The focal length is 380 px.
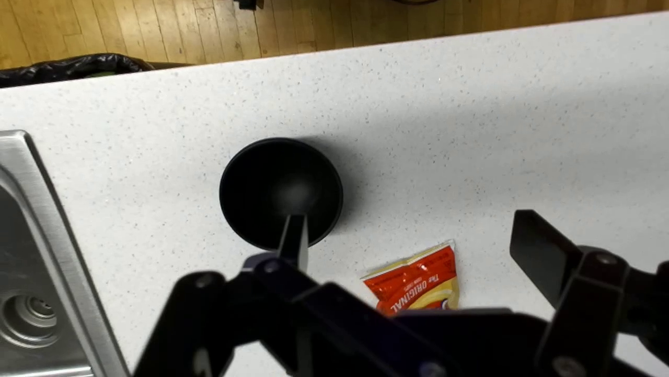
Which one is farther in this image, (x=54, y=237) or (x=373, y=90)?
(x=54, y=237)

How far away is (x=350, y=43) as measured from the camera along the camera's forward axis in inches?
58.04

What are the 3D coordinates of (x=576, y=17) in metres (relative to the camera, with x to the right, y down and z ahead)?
(0.925, -0.647, 1.479)

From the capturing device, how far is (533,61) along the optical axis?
405 mm

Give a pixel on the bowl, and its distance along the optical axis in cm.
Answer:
(277,186), 43.3 cm

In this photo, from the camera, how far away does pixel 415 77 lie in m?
0.405

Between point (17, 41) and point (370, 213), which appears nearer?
point (370, 213)

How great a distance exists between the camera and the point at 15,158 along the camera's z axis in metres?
0.410

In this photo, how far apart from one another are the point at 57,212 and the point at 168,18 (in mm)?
1206

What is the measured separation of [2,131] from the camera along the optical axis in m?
0.402

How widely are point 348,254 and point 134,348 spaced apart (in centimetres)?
31.3

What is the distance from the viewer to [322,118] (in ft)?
1.359

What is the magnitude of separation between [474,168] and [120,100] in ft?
1.292

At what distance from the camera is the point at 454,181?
447 mm

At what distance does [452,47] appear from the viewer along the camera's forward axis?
396 mm

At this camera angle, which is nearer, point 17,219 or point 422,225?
point 422,225

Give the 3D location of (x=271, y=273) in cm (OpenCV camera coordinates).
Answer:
(-1.9, 2.5, 10.9)

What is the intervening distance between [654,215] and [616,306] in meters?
0.513
